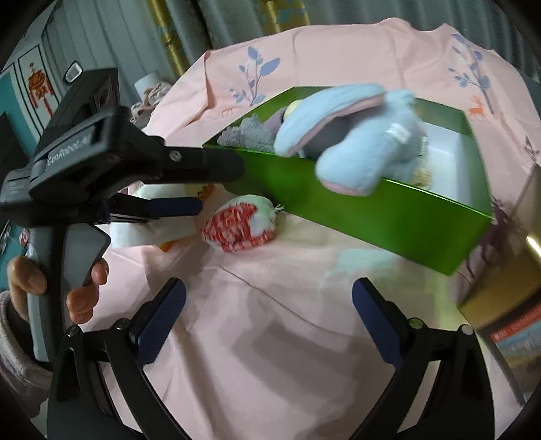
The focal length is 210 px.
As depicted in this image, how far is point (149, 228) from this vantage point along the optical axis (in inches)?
7.02

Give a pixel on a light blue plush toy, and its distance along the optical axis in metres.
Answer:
[358, 142], 0.085 metres

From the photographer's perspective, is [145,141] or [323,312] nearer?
[145,141]

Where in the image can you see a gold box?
[500, 305]

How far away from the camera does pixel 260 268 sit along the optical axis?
17.0cm

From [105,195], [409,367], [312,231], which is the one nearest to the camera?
[409,367]

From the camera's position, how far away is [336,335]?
0.118 metres

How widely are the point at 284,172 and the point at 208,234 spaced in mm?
83

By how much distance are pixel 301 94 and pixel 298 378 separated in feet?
1.155

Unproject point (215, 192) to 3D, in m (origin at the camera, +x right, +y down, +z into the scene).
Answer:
(-0.073, -0.038, 0.260)

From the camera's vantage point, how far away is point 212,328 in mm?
143

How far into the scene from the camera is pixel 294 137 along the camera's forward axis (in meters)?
0.098

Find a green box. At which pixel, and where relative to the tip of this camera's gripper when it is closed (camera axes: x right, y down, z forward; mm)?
[372,210], offset (65, -44, -4)

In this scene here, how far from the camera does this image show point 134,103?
107.4 centimetres

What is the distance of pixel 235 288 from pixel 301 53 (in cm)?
50.6

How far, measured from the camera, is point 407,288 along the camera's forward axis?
12.3 centimetres

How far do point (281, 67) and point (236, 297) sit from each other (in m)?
0.502

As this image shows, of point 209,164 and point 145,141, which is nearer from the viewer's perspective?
point 145,141

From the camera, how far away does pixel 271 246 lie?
182 millimetres

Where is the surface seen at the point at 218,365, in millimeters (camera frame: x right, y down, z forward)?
(-39, 104, 121)
